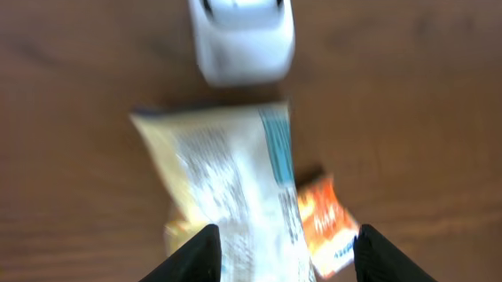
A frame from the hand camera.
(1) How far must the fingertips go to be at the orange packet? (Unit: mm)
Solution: 160
